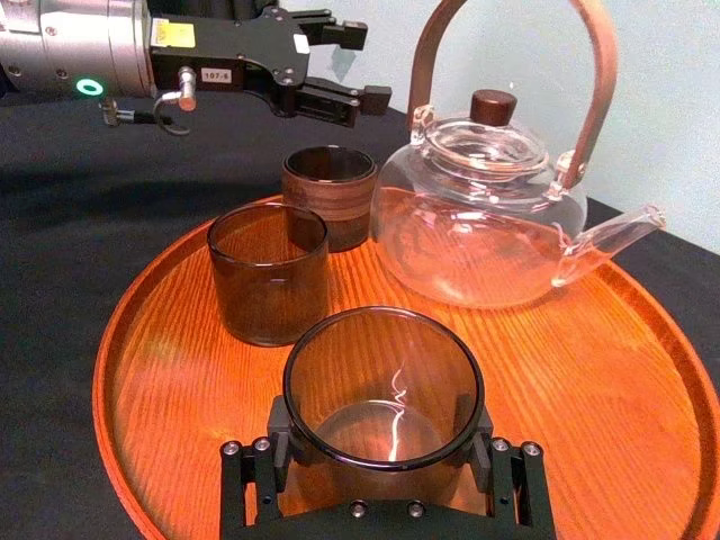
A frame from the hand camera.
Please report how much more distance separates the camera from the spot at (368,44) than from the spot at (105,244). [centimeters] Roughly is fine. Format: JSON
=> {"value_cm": 35}
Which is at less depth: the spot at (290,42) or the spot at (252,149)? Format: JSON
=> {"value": "spot at (290,42)"}
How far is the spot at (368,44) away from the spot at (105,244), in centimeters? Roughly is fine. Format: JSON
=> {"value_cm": 53}
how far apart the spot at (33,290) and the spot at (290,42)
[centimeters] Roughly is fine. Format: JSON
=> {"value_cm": 24}
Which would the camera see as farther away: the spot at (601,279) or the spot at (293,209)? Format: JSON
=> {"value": "spot at (601,279)"}
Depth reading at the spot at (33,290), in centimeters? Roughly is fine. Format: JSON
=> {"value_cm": 29}
